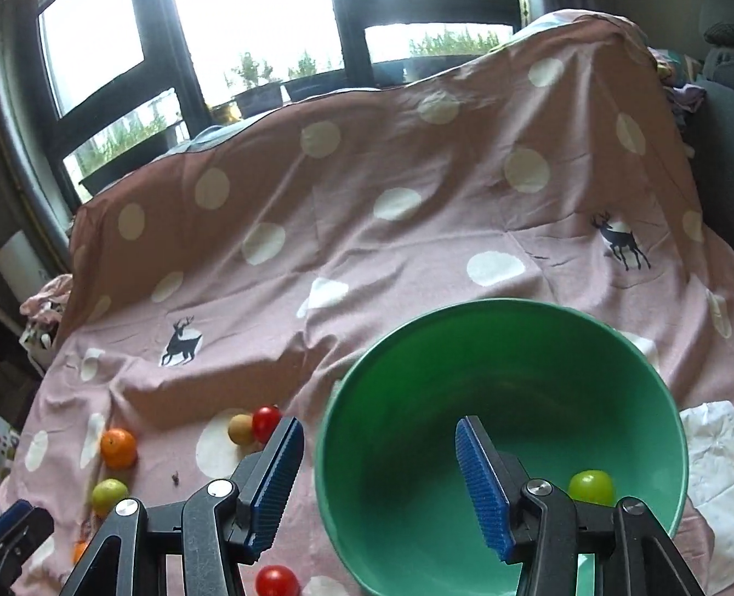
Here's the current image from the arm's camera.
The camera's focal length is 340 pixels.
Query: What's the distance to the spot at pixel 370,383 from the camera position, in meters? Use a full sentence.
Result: The z-distance from the camera to the spot at pixel 370,383 is 0.203 meters.
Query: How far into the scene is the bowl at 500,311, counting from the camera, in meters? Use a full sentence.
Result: The depth of the bowl at 500,311 is 0.215 meters.
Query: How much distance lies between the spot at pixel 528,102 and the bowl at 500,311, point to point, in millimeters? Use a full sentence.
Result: Taking depth into account, the spot at pixel 528,102 and the bowl at 500,311 are 407 millimeters apart.
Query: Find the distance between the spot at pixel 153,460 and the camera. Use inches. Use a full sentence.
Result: The spot at pixel 153,460 appears at a camera distance of 10.1 inches.
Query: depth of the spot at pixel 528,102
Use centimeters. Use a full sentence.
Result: The distance from the camera to the spot at pixel 528,102 is 41.7 centimeters.
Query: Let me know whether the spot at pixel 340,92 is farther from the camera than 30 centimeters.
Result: Yes.
